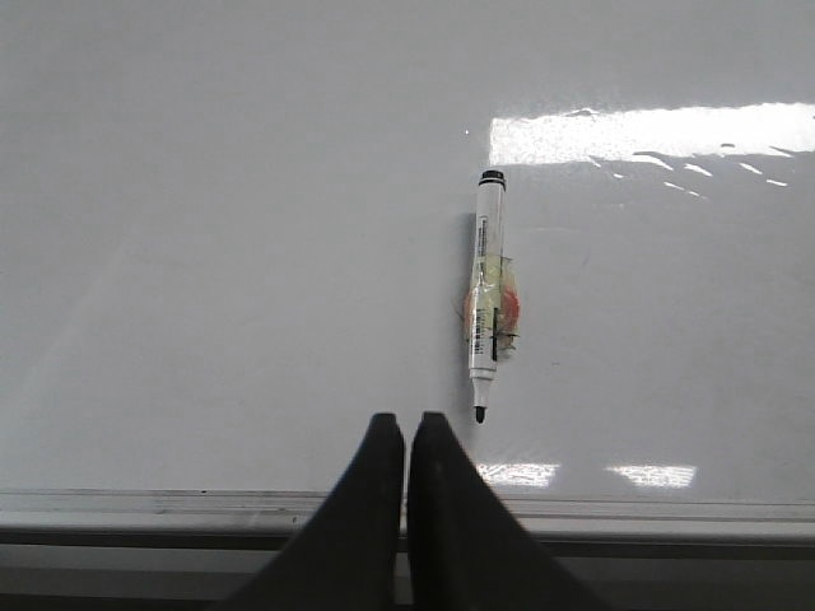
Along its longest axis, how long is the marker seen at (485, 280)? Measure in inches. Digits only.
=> 5
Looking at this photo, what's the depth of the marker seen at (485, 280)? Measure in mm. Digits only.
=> 341
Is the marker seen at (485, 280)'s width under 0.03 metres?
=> yes
